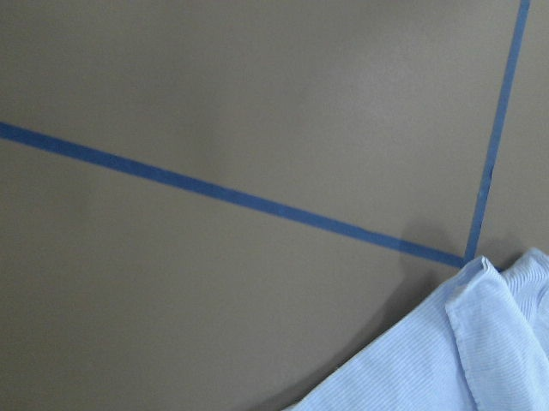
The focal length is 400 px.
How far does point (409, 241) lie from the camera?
280 millimetres

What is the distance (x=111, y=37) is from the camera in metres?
0.229

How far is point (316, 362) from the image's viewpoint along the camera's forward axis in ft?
0.866

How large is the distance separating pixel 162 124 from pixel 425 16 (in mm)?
196

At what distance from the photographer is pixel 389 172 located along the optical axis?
10.78 inches

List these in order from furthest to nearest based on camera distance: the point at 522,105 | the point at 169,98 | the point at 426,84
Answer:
the point at 522,105, the point at 426,84, the point at 169,98

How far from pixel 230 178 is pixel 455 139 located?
165 millimetres

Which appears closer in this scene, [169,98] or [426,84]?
[169,98]

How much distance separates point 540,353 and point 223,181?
0.253m

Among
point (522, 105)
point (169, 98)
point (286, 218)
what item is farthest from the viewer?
point (522, 105)

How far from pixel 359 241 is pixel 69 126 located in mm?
192

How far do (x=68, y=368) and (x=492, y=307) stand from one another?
0.273m

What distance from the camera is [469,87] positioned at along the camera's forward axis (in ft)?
0.949

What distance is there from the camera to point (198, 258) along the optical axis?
0.246 m

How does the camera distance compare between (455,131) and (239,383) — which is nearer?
(239,383)

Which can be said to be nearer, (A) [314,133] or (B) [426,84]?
(A) [314,133]

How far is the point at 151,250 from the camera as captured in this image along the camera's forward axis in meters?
0.238

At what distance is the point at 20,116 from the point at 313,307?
208 millimetres

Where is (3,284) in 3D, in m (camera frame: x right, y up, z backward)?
(-0.150, -0.043, -0.220)

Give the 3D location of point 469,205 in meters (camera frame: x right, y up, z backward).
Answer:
(0.142, 0.002, -0.290)

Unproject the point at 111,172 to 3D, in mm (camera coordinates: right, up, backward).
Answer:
(-94, 21, -231)

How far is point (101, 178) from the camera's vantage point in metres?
0.230

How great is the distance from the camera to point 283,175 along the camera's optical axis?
0.256m
